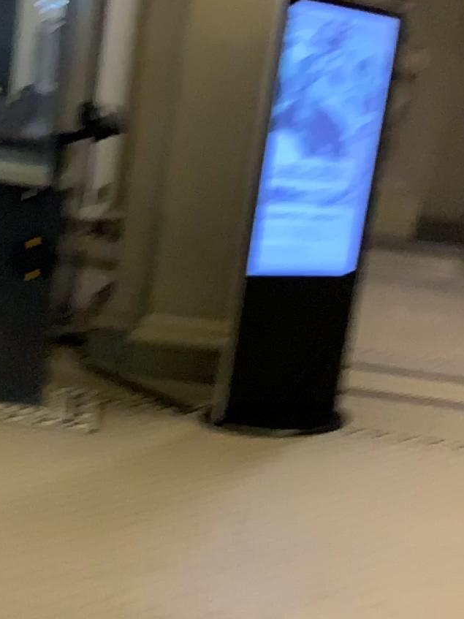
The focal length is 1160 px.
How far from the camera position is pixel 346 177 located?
4900 mm

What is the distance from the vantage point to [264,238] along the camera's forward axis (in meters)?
4.83

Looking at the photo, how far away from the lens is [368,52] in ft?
15.7

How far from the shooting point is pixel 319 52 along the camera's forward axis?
15.3 feet

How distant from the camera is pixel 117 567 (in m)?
3.28

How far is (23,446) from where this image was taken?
13.5 ft

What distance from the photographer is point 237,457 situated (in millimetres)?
4363

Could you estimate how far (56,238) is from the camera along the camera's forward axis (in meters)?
4.61

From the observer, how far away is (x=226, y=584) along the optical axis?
10.8ft
